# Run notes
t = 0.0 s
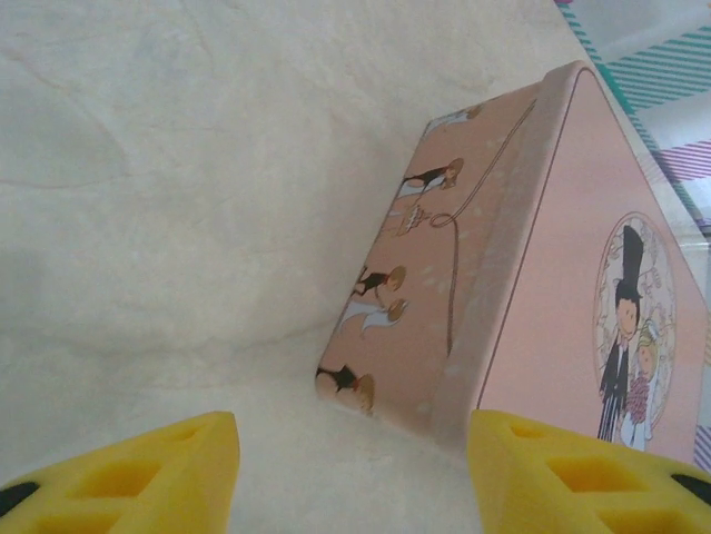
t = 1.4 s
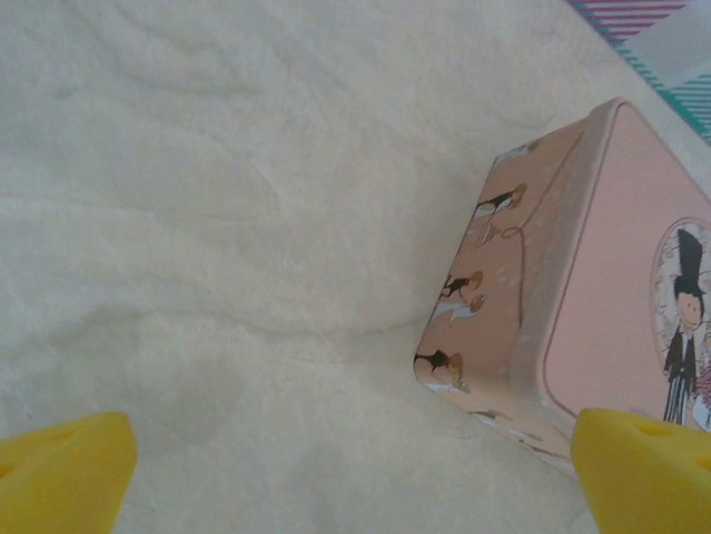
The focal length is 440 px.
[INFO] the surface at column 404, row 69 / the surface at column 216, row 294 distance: 183 mm
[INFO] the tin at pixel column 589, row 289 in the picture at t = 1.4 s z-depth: 198 mm
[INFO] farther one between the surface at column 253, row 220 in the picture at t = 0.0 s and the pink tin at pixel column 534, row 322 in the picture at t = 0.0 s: The surface at column 253, row 220 in the picture at t = 0.0 s
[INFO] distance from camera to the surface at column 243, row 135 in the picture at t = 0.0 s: 179 mm
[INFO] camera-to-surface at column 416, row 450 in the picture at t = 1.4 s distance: 242 mm
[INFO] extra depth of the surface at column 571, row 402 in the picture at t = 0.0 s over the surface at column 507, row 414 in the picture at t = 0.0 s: 87 mm
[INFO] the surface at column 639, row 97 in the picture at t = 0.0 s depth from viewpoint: 482 mm
